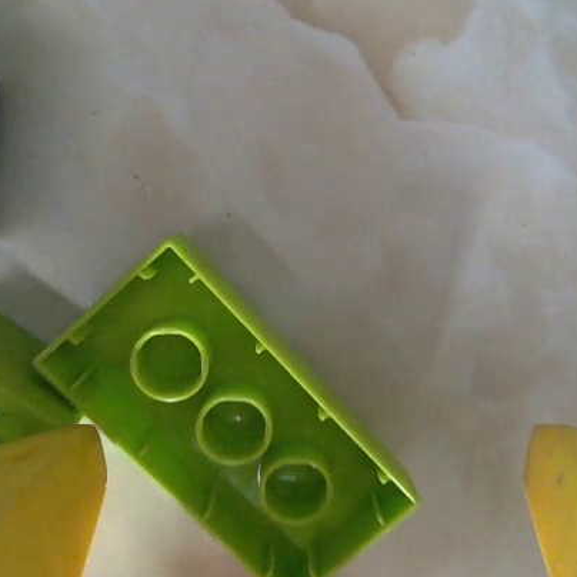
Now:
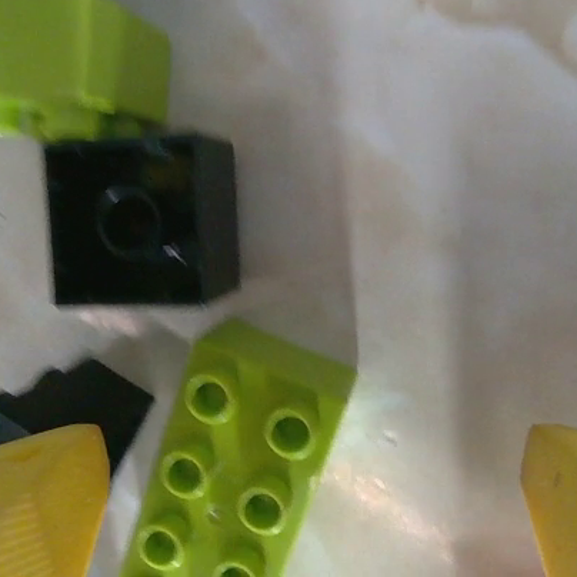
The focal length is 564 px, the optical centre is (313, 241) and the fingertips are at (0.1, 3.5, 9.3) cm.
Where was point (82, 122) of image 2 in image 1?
out of view
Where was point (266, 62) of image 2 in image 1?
out of view
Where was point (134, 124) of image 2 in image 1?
out of view
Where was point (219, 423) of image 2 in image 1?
out of view
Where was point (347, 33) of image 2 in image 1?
out of view
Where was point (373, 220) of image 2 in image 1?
[151, 205]
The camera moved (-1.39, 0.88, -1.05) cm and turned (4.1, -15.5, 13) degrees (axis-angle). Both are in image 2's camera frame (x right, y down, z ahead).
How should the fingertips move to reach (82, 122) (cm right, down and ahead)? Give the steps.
Same point in image 1: out of view, so can't triangulate
Estimated depth ≈ 10.0 cm
Right of the camera = (x − centre x) × depth / focal length = (82 − 313) × 10.0 / 564 = -4.1 cm
Down from the camera = (y − centre y) × depth / focal length = (122 − 241) × 10.0 / 564 = -2.1 cm
From the fingertips = (right, down, depth) − fingertips = (-4.1, -2.1, 10.0) − (0.1, 3.5, 9.3) = (-4.2, -5.6, 0.7) cm
Between the fingers? no
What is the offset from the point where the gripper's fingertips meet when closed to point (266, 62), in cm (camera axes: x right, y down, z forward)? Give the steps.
Same point in image 1: out of view, so can't triangulate
Estimated depth ≈ 11.9 cm
Right of the camera = (x − centre x) × depth / focal length = (266 − 313) × 11.9 / 564 = -1.0 cm
Down from the camera = (y − centre y) × depth / focal length = (62 − 241) × 11.9 / 564 = -3.8 cm
From the fingertips = (right, down, depth) − fingertips = (-1.0, -3.8, 11.9) − (0.1, 3.5, 9.3) = (-1.1, -7.3, 2.6) cm
Between the fingers? no
